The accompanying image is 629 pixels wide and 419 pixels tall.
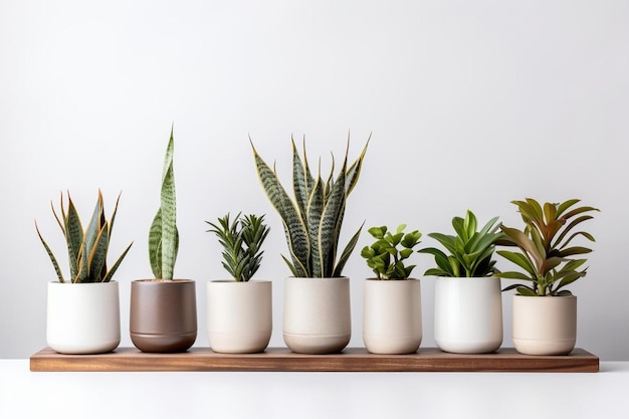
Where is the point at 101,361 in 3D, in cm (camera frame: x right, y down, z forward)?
(-34, 25, 116)

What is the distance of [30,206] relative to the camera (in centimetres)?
150

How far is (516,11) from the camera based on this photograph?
147 cm

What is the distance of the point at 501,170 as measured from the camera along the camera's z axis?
57.6 inches

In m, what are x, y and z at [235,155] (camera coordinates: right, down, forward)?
(-0.16, -0.11, 1.49)

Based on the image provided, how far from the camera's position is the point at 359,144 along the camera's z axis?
147 centimetres

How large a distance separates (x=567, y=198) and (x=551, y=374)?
45 centimetres

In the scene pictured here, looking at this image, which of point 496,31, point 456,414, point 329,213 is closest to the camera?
point 456,414

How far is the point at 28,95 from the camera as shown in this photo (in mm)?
1500

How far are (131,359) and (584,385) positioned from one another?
0.70 meters

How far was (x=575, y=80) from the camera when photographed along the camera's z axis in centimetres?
146

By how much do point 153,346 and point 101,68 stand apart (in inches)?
24.8

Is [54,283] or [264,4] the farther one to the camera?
[264,4]

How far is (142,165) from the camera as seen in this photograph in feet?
4.91

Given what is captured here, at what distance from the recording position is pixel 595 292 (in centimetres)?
146

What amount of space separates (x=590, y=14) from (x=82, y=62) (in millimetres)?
1047

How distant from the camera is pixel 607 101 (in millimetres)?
1457

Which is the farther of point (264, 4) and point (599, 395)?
point (264, 4)

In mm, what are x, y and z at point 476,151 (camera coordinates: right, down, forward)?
(330, -119, 1464)

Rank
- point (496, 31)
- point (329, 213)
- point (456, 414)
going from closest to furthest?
point (456, 414) → point (329, 213) → point (496, 31)

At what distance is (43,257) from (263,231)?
0.51 m

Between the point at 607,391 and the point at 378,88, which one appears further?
the point at 378,88

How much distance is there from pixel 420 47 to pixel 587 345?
0.69 meters
